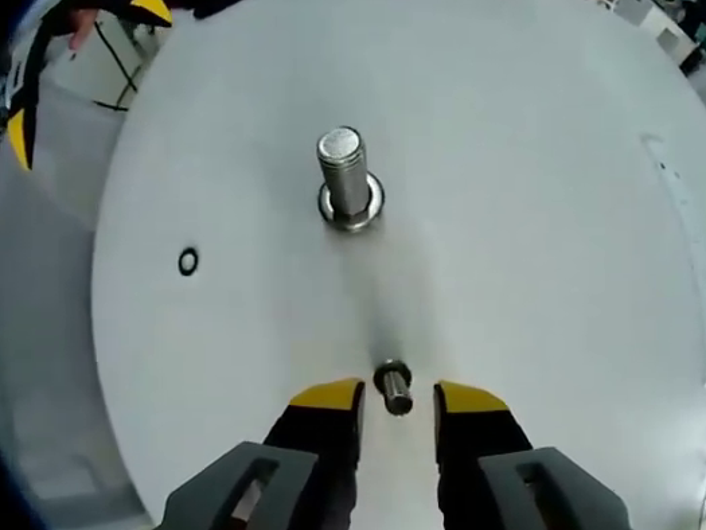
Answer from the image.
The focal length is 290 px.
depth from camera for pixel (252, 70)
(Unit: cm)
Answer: 20.8 cm
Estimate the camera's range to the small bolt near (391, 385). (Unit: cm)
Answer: 12.5 cm
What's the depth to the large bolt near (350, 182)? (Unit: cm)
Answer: 11.6 cm
